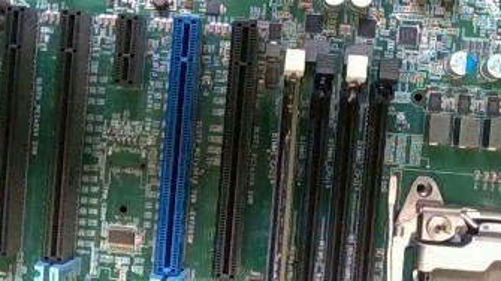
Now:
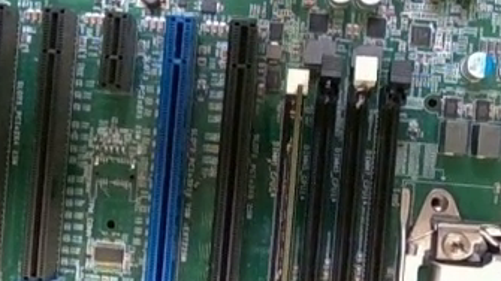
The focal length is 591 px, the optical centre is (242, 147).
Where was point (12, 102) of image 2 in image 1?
[32, 97]
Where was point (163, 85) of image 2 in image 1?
[171, 81]
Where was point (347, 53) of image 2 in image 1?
[340, 51]
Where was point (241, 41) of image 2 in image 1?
[243, 40]
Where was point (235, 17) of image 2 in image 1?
[237, 18]
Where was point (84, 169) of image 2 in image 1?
[98, 158]
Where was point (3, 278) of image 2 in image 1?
[25, 259]
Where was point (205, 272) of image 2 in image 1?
[210, 253]
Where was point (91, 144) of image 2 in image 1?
[105, 135]
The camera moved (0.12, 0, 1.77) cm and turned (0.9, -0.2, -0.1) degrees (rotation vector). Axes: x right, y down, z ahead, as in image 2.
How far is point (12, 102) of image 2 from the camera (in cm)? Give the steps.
In image 1: (32, 97)
Lens distortion: small
Corrected for the turn = (32, 97) rotated by (-0.9, 0.2, 0.1) degrees = (35, 106)
Shift in x = 35 - 12 = 23 px
Pixels from centre = 35 - 242 = -207 px
Depth = (focal length * move right - pixels from centre * move ahead) / shift = (591 * 0.12 - (-207) * 1.77) / 23 = (70.92 - (-366.39)) / 23 = 437.31 / 23 = 19.0 cm
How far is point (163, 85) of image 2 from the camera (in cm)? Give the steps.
In image 1: (171, 81)
Lens distortion: small
Corrected for the turn = (171, 81) rotated by (-0.9, 0.2, 0.1) degrees = (173, 90)
Shift in x = 173 - 163 = 10 px
Pixels from centre = 173 - 242 = -69 px
Depth = (focal length * move right - pixels from centre * move ahead) / shift = (591 * 0.12 - (-69) * 1.77) / 10 = (70.92 - (-122.13)) / 10 = 193.05 / 10 = 19.3 cm
